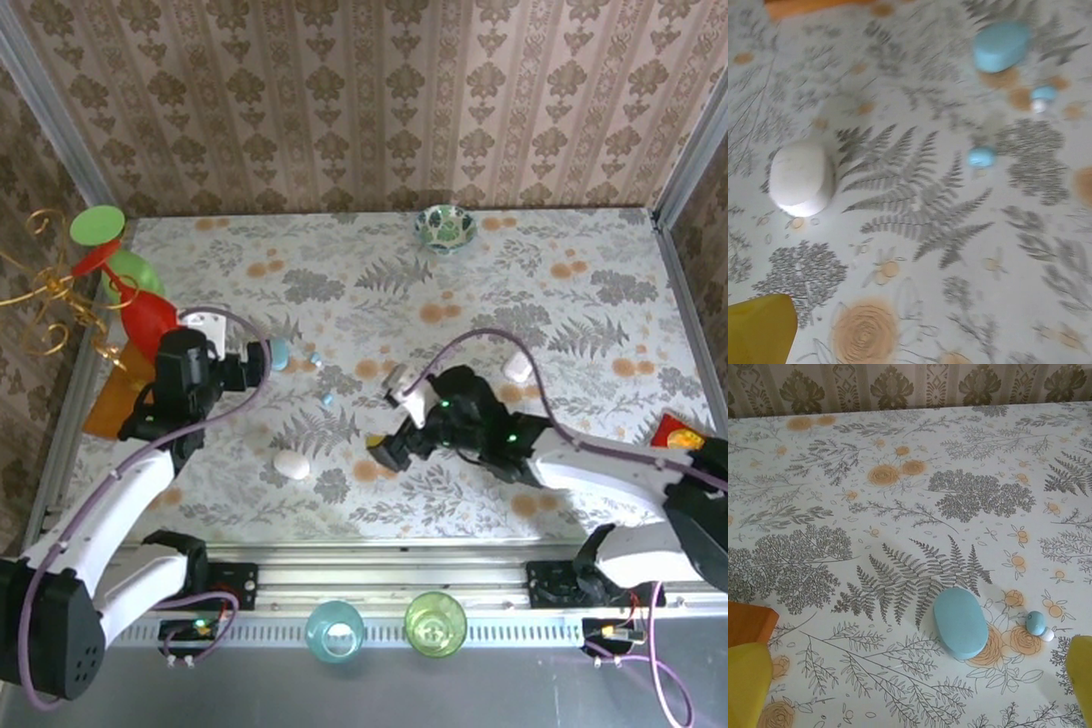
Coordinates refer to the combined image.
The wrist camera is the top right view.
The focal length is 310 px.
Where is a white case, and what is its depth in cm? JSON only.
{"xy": [802, 177], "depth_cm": 22.1}
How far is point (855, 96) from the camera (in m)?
0.295
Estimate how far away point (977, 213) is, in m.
0.227
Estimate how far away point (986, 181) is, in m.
0.240
